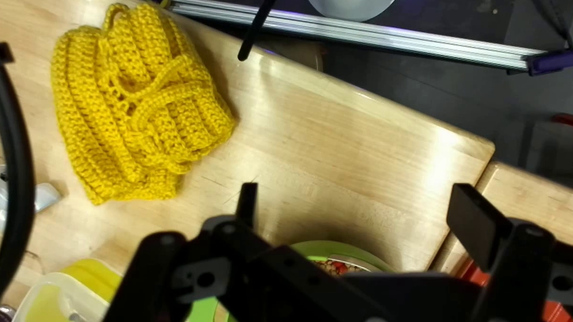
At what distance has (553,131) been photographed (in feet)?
4.101

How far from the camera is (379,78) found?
51.72 inches

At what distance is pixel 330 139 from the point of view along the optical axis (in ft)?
1.167

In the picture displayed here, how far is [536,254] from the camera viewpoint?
9.6 centimetres

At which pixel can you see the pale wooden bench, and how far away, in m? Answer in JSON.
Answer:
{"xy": [334, 131], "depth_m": 0.353}

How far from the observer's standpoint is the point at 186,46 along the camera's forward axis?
0.321 m

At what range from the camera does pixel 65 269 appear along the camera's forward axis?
1.304 ft

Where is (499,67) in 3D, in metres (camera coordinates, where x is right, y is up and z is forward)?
(0.290, 0.127, 0.470)

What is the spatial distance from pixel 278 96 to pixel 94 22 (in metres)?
0.209

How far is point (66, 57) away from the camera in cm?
32.7

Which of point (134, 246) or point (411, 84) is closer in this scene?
point (134, 246)

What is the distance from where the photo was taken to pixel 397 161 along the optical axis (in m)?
0.349

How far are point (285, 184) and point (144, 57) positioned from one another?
0.182 metres

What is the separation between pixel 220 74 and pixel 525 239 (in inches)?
12.16

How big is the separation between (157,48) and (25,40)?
19.0 cm

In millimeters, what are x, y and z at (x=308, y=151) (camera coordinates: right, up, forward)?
(23, 10, 362)

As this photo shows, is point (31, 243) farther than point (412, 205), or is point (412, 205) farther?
point (31, 243)

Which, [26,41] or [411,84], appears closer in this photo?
[26,41]
